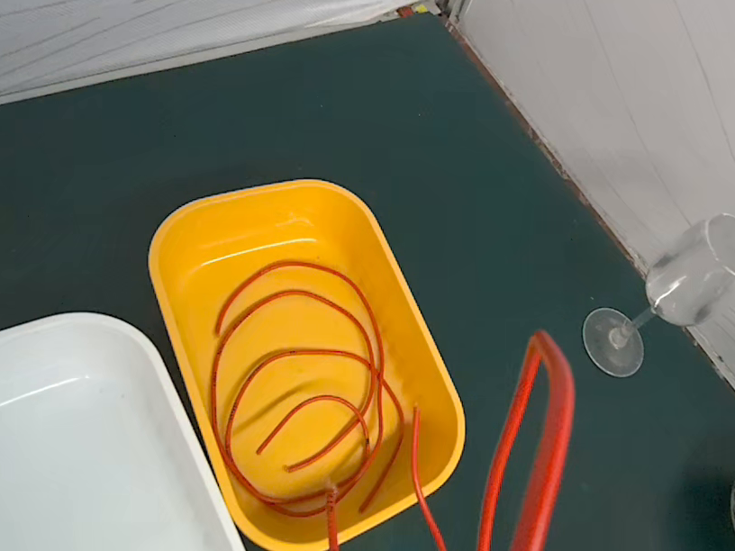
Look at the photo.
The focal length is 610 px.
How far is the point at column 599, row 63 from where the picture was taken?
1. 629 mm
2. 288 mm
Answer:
1
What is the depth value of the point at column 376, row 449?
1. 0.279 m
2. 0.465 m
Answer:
2
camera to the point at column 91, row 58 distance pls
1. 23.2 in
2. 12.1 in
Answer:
1
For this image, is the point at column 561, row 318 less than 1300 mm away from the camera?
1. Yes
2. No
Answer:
1
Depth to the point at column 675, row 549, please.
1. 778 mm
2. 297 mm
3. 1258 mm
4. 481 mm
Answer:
4
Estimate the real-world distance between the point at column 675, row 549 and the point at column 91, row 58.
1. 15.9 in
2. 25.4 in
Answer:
2
